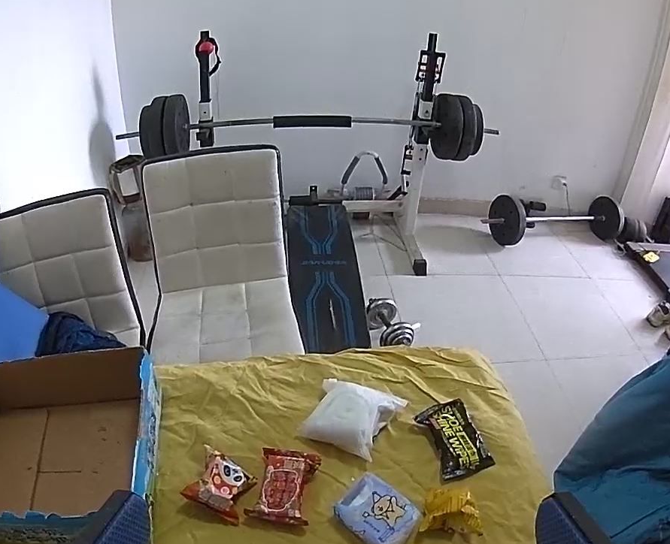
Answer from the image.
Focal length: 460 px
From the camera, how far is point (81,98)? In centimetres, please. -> 155.1 centimetres
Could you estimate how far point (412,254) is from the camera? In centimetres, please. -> 223.8 centimetres
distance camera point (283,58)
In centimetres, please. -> 194.1 centimetres
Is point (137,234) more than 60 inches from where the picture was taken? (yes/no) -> yes
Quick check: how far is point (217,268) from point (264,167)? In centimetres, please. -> 32.3 centimetres
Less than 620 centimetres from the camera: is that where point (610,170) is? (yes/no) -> yes
